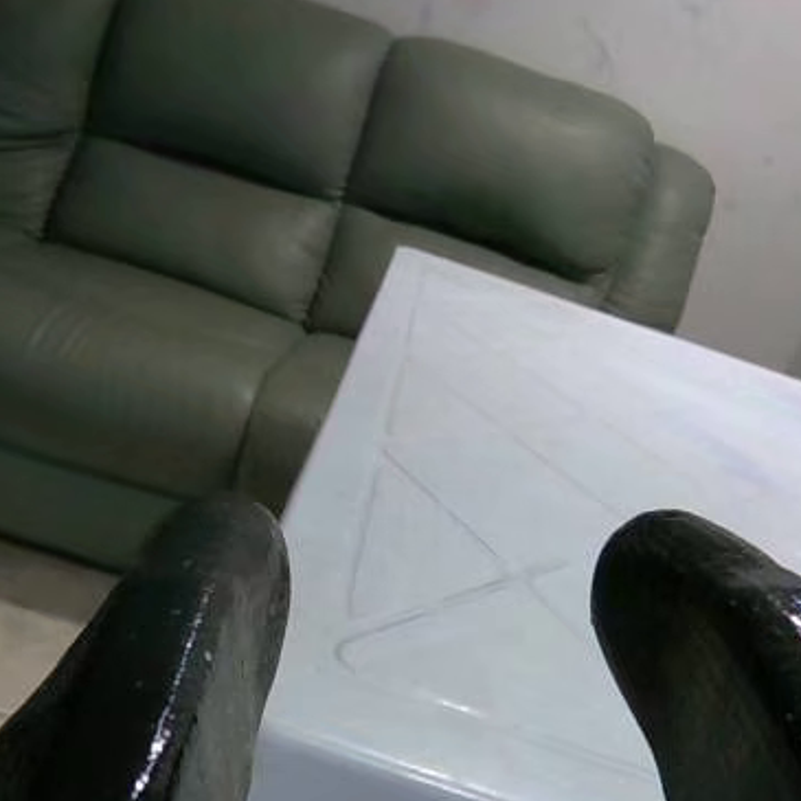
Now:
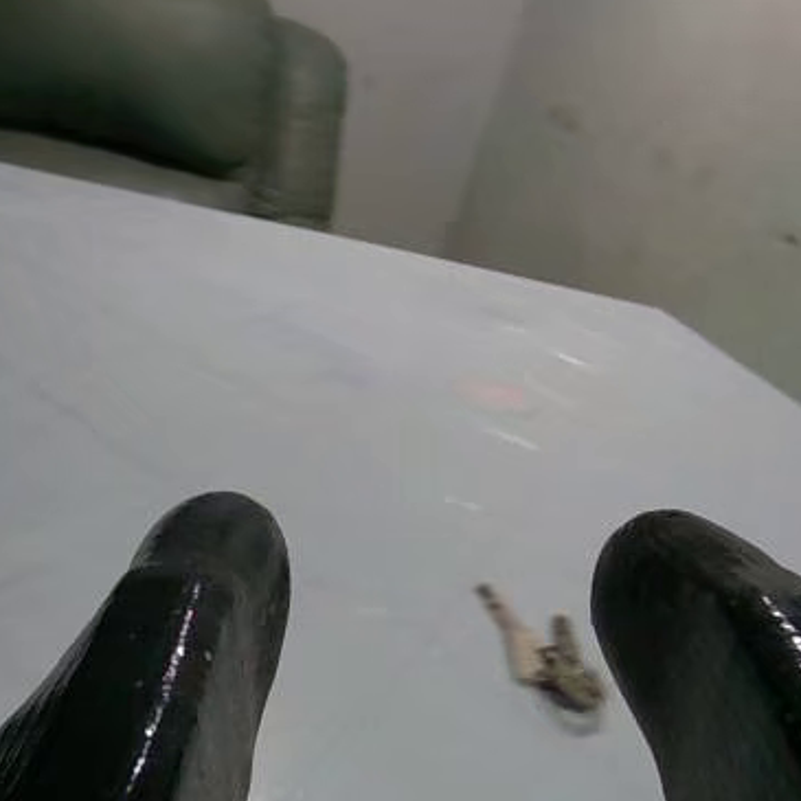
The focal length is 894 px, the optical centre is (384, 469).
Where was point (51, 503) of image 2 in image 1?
[547, 523]
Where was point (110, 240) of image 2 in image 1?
[529, 330]
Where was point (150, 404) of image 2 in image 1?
[595, 466]
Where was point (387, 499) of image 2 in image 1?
hidden
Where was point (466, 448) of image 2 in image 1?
out of view
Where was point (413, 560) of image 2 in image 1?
out of view
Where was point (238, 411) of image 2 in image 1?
[661, 484]
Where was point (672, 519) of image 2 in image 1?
on the gripper
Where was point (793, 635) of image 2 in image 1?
on the gripper
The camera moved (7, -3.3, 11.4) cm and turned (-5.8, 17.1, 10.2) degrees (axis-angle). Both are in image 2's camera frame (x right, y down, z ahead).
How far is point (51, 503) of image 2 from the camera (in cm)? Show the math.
In image 1: (547, 523)
Lens distortion: small
With the camera's turn undone = (547, 523) rotated by (5.8, -17.1, -10.2) degrees = (278, 426)
Parallax in x = 278 - 51 = 227 px
Pixels from centre = 278 - 384 = -106 px
Depth = (focal length × move right - pixels from centre × move ahead) / parallax = (894 × 7 - (-106) × 11.4) / 227 = (6258 - (-1208.4)) / 227 = 7466.4 / 227 = 32.9 cm
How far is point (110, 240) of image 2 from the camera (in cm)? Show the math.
In image 1: (529, 330)
Lens distortion: small
With the camera's turn undone = (529, 330) rotated by (5.8, -17.1, -10.2) degrees = (226, 235)
Parallax in x = 226 - 110 = 116 px
Pixels from centre = 226 - 384 = -158 px
Depth = (focal length × move right - pixels from centre × move ahead) / parallax = (894 × 7 - (-158) × 11.4) / 116 = (6258 - (-1801.2)) / 116 = 8059.2 / 116 = 69.5 cm
